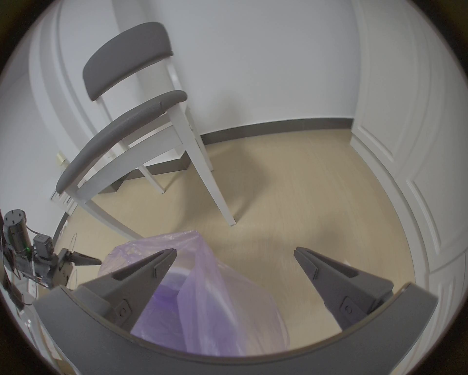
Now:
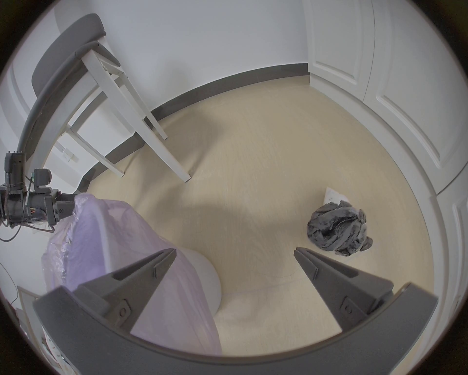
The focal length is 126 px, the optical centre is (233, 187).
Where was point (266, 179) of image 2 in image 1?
[300, 243]
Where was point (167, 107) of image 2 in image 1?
[215, 135]
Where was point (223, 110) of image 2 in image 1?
[269, 158]
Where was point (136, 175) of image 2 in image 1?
[178, 198]
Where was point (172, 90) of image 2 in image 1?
[223, 122]
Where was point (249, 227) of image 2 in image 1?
[280, 280]
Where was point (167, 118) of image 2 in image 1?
[213, 146]
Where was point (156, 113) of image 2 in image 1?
[204, 138]
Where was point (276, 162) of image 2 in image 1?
[311, 229]
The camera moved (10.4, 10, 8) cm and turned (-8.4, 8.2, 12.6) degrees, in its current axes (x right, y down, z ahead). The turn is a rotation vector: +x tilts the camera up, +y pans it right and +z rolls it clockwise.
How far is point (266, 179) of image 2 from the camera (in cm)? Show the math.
Same point in image 1: (300, 243)
Lens distortion: too large to triangulate
Depth by eye ~ 33.1 cm
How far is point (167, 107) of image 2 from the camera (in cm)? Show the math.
Same point in image 1: (215, 135)
Lens distortion: too large to triangulate
Depth by eye ~ 72.9 cm
